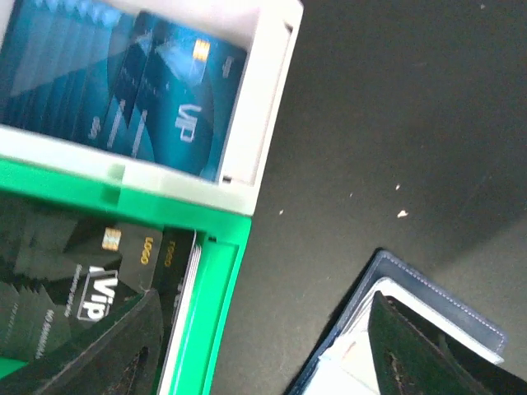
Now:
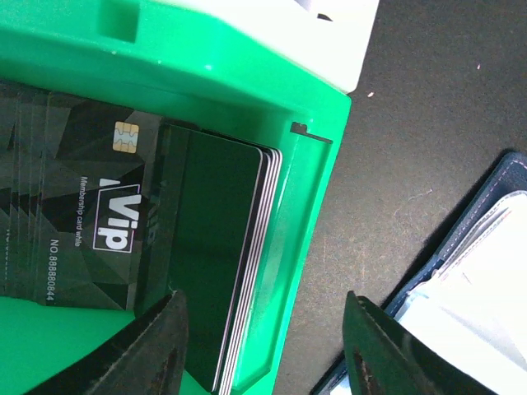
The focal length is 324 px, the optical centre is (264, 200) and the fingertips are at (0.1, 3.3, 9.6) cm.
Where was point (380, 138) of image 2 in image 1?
[289, 241]
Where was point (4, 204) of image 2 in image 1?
[17, 285]
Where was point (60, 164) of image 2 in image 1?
[64, 257]
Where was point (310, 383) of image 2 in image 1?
out of view
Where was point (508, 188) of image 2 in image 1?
[380, 275]
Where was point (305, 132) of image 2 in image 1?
[216, 241]
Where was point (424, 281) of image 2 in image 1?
[329, 347]
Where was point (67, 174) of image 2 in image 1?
[67, 263]
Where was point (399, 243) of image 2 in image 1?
[310, 318]
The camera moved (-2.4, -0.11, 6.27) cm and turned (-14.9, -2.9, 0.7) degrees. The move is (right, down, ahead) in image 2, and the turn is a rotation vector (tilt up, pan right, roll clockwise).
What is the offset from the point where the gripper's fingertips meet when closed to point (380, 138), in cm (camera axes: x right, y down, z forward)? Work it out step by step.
In image 1: (289, 241)
Lens distortion: small
Corrected for the turn = (289, 241) rotated by (14.9, 2.9, -0.7) degrees = (306, 156)
Parallax in x = 306 − 380 = -74 px
Pixels from centre = 306 − 264 = 42 px
Depth = (focal length × move right − pixels from centre × move ahead) / parallax = (324 × (-2.4) − 42 × 6.27) / (-74) = (-777.6 − 263.34) / (-74) = -1040.94 / (-74) = 14.1 cm
Right of the camera = (x − centre x) × depth / focal length = (380 − 264) × 14.1 / 324 = 5.0 cm
Down from the camera = (y − centre y) × depth / focal length = (138 − 200) × 14.1 / 324 = -2.7 cm
From the fingertips = (right, down, depth) − fingertips = (5.0, -2.7, 14.1) − (0.1, 3.3, 9.6) = (4.9, -6.0, 4.5) cm
Would the fingertips close on that exact spot? no
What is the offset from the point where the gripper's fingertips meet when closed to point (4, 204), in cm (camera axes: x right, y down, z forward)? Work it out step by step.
In image 1: (17, 285)
Lens distortion: small
Corrected for the turn = (17, 285) rotated by (14.9, 2.9, -0.7) degrees = (50, 200)
Parallax in x = 50 − 4 = 46 px
Pixels from centre = 50 − 264 = -214 px
Depth = (focal length × move right − pixels from centre × move ahead) / parallax = (324 × (-2.4) − (-214) × 6.27) / 46 = (-777.6 − (-1341.78)) / 46 = 564.18 / 46 = 12.3 cm
Right of the camera = (x − centre x) × depth / focal length = (4 − 264) × 12.3 / 324 = -9.9 cm
Down from the camera = (y − centre y) × depth / focal length = (204 − 200) × 12.3 / 324 = 0.2 cm
From the fingertips = (right, down, depth) − fingertips = (-9.9, 0.2, 12.3) − (0.1, 3.3, 9.6) = (-10.0, -3.1, 2.7) cm
Would the fingertips close on that exact spot? no
